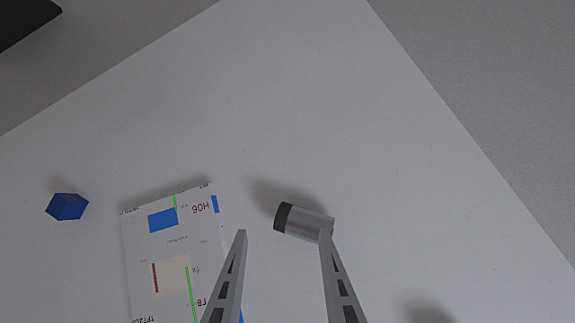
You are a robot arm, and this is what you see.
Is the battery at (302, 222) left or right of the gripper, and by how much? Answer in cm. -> Estimate: 1.9 cm to the right.
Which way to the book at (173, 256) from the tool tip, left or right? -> left
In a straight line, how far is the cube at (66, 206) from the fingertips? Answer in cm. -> roughly 34.0 cm
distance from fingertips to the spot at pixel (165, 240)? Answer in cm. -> Something like 22.4 cm.
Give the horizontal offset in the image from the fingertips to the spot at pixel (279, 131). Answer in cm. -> About 0.4 cm to the left.
